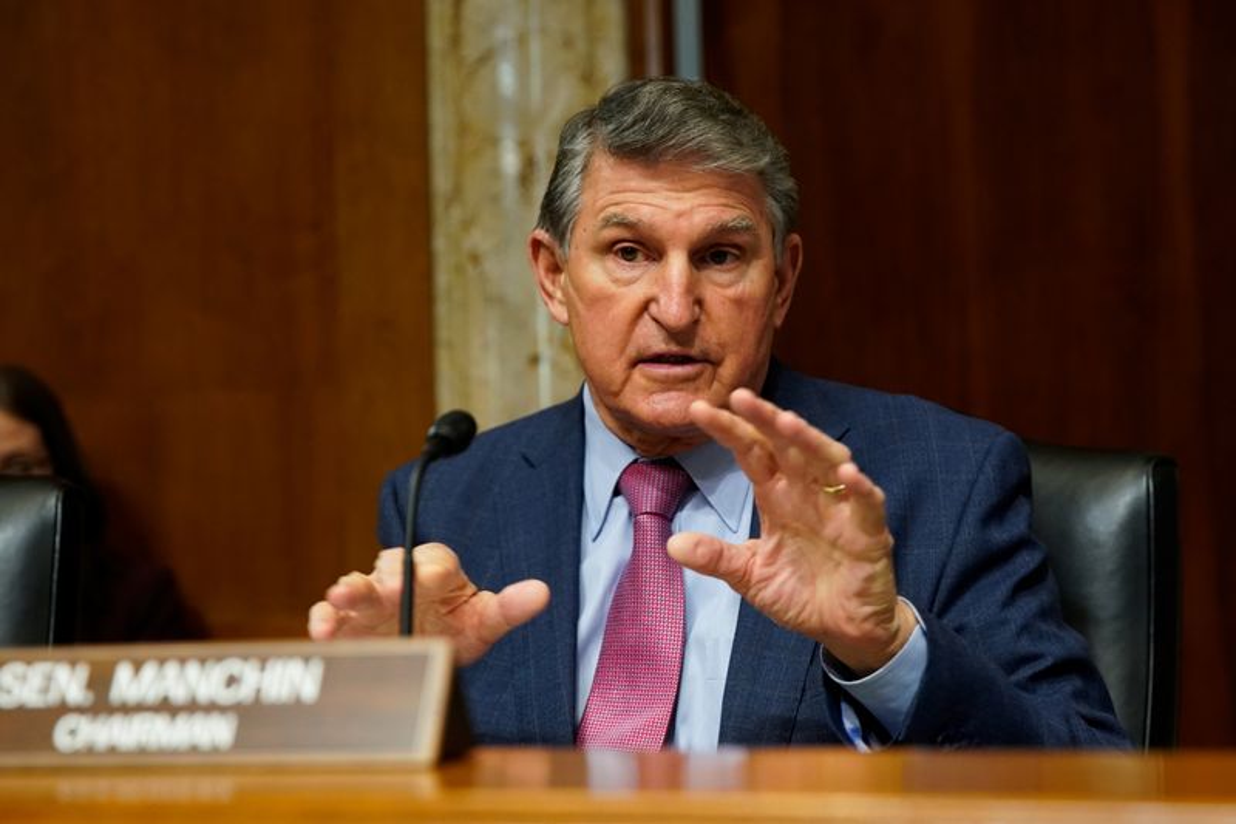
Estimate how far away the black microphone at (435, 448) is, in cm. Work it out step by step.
Opposite edges: (468, 412), (398, 632)
Physical size parallel to the image plane: about 14.0 cm
Apparent size = sqrt((468 - 398)^2 + (632 - 412)^2) = 231 px
Focal length: about 5870 px
Depth = focal length * physical size / apparent size = 5870 * 14.0 / 231 = 355.8 cm
